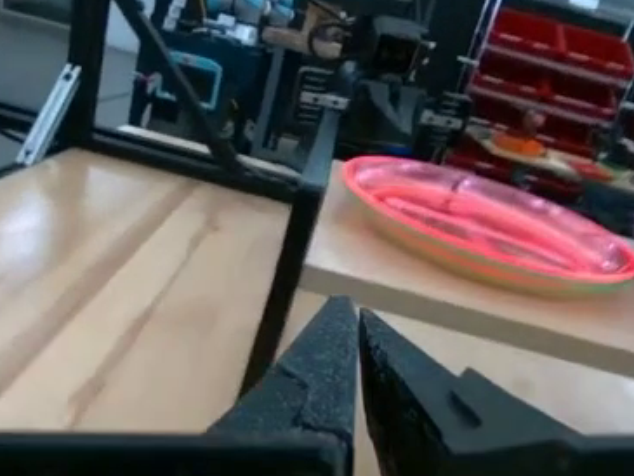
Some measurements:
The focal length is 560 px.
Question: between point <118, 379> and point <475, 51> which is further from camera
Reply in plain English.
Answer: Probably point <475, 51>.

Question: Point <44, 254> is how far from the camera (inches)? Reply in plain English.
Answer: The camera is 18.4 inches from point <44, 254>.

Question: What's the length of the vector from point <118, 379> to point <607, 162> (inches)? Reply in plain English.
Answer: That's roughly 140.4 inches.

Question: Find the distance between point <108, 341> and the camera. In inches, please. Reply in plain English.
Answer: Looks like 15.2 inches.

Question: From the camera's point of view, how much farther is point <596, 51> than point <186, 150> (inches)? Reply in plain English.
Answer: Something like 115.9 inches.

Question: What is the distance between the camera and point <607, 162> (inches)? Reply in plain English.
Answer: 132.6 inches.

